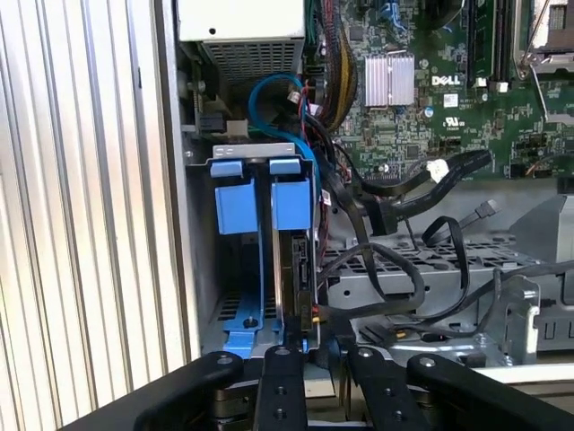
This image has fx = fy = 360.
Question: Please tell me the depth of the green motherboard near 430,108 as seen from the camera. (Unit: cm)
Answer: about 32.2 centimetres

